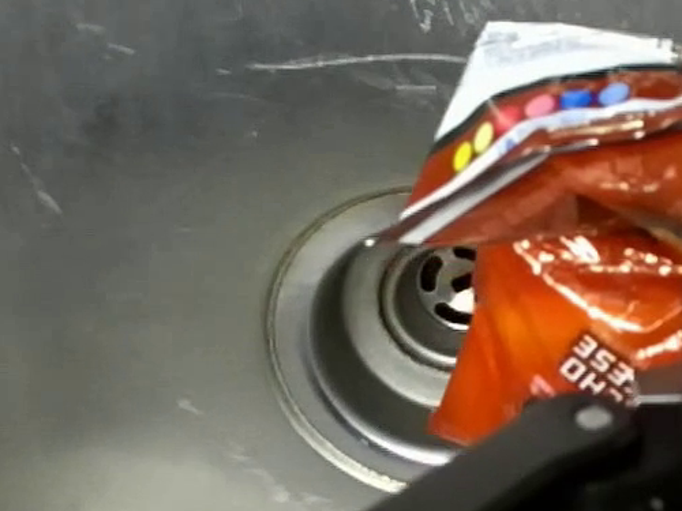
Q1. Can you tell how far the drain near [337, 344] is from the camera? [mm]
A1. Around 362 millimeters.

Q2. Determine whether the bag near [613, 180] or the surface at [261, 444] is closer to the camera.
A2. The bag near [613, 180].

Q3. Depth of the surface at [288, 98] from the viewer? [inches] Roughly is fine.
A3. Around 12 inches.

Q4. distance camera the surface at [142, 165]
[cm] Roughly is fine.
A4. Around 33 centimeters.

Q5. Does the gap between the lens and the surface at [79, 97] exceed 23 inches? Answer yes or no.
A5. No.

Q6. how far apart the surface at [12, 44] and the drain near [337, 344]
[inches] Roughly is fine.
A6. Around 5 inches.

